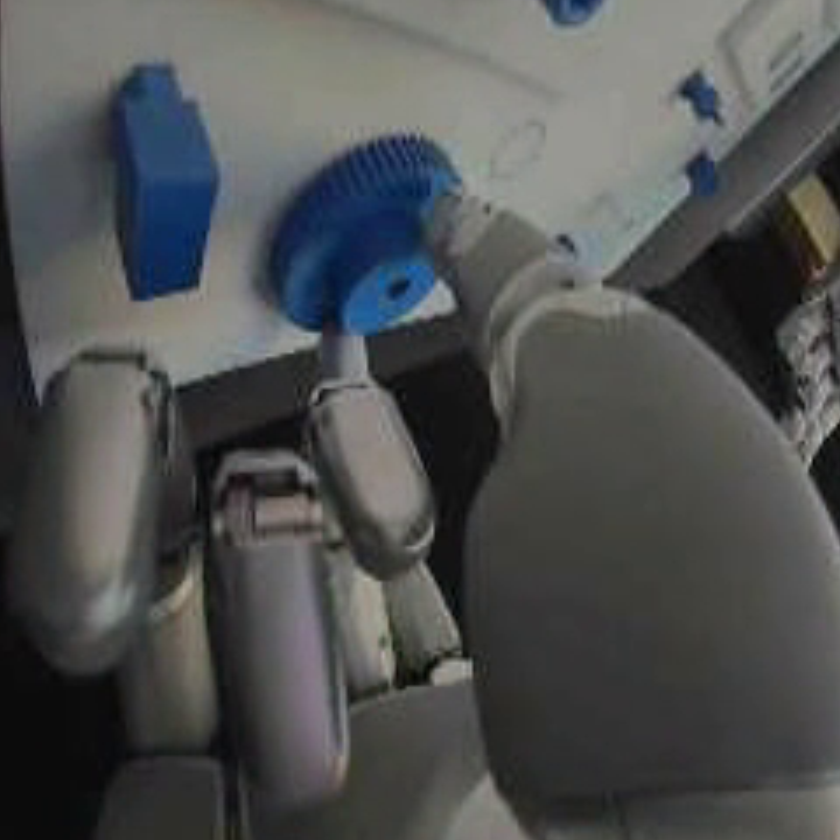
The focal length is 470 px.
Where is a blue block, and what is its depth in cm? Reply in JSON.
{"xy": [169, 180], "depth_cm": 5.5}
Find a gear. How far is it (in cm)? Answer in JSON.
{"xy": [365, 236], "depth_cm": 11.7}
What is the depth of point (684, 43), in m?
0.153
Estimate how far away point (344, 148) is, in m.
0.109
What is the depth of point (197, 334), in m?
0.129
